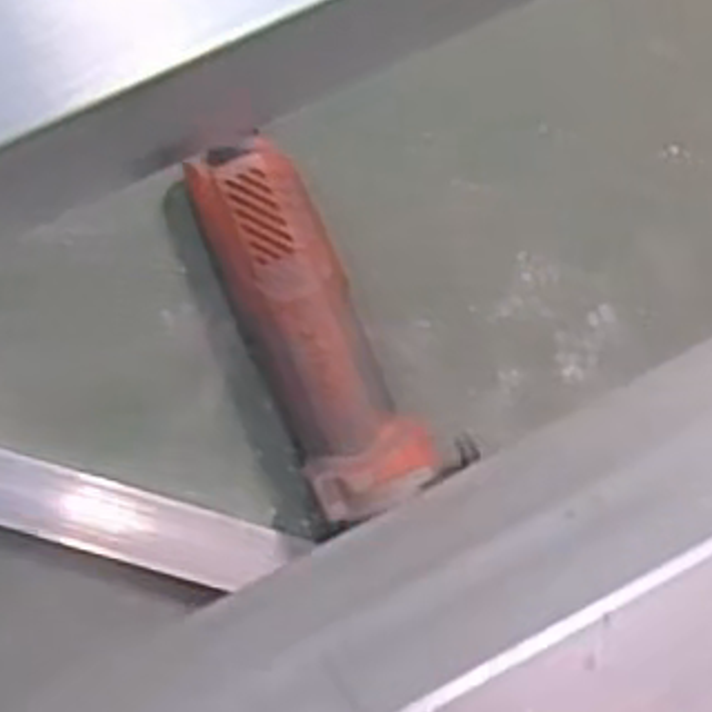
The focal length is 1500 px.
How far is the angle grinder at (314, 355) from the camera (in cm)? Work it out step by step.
Edge pixels: (219, 148), (407, 498)
Actual size ≈ 22.1 cm
Apparent size = √((407 − 219)² + (498 − 148)²) = 397 px
Distance = focal length × actual size / apparent size = 1500 × 22.1 / 397 = 83.5 cm
